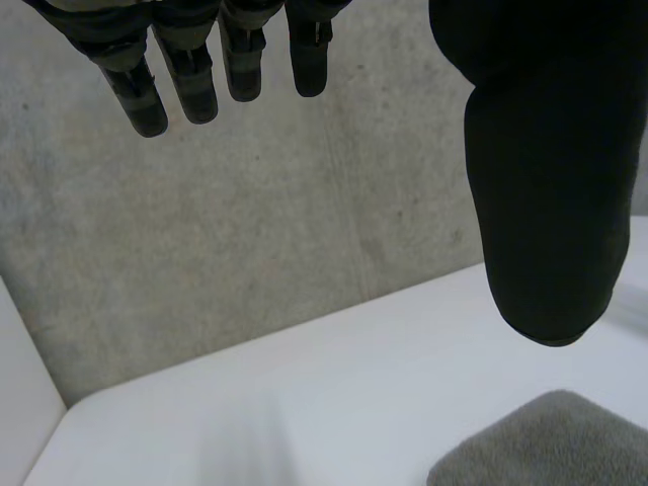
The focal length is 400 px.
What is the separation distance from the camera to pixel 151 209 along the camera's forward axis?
2.125 feet

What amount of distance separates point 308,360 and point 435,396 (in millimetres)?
216

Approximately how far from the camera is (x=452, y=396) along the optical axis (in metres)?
0.473

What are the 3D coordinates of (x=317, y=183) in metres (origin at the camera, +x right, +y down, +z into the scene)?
(-0.013, -0.112, 0.709)

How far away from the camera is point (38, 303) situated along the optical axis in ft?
2.084

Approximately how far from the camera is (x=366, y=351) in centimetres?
61.2

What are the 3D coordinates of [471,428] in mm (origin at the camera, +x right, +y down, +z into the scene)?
(155, 194, 419)

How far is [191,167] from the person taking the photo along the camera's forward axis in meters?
0.650

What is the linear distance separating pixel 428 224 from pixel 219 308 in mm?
430

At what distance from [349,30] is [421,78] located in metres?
0.154

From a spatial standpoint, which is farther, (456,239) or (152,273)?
(456,239)

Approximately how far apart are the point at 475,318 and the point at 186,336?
1.623ft

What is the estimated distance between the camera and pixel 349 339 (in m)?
0.660

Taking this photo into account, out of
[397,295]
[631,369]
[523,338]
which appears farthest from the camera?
[397,295]

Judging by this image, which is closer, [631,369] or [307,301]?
[631,369]

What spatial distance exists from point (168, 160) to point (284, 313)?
0.335 meters

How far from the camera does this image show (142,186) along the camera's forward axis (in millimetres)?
637

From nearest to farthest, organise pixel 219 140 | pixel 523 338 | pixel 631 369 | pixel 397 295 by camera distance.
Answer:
pixel 631 369 → pixel 523 338 → pixel 219 140 → pixel 397 295

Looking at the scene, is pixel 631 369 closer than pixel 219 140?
Yes

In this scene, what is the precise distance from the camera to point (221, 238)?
2.255 feet

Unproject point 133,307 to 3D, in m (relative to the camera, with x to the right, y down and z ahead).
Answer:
(-0.327, 0.104, 0.675)

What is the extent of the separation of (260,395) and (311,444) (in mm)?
139

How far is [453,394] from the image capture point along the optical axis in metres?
0.477
